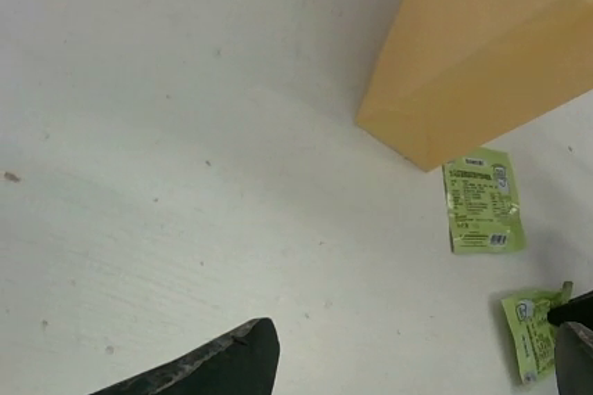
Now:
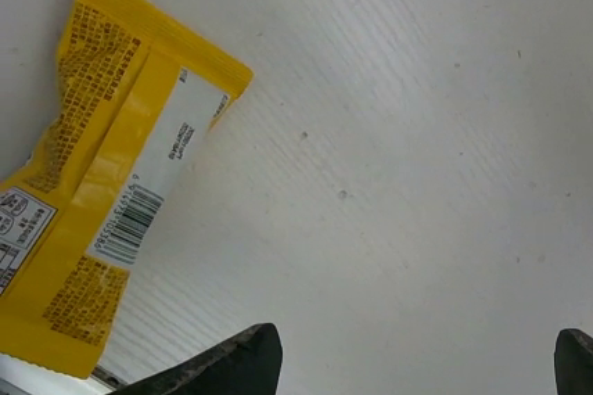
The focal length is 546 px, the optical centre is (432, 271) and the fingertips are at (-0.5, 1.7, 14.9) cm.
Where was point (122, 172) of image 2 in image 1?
out of view
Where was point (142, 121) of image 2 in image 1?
out of view
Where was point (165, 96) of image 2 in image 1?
out of view
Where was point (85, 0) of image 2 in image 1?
out of view
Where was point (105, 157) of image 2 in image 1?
out of view
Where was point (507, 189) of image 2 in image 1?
[263, 266]
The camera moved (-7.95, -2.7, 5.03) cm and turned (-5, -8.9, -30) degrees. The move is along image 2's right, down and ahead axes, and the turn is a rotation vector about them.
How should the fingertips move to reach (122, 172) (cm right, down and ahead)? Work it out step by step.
Same point in image 1: out of view, so can't triangulate
Depth: about 19.5 cm
Right of the camera = (x - centre x) * depth / focal length = (122 - 432) * 19.5 / 546 = -11.1 cm
Down from the camera = (y - centre y) * depth / focal length = (172 - 271) * 19.5 / 546 = -3.5 cm
From the fingertips = (right, down, depth) - fingertips = (-11.1, -3.5, 19.5) - (-0.5, 1.7, 14.9) = (-10.6, -5.2, 4.6) cm
Is that point where the fingertips would close? no
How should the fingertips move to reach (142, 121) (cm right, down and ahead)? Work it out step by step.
Same point in image 1: out of view, so can't triangulate
Depth: about 19.9 cm
Right of the camera = (x - centre x) * depth / focal length = (142 - 432) * 19.9 / 546 = -10.6 cm
Down from the camera = (y - centre y) * depth / focal length = (121 - 271) * 19.9 / 546 = -5.5 cm
From the fingertips = (right, down, depth) - fingertips = (-10.6, -5.5, 19.9) - (-0.5, 1.7, 14.9) = (-10.1, -7.2, 5.0) cm
Is that point where the fingertips would close? no
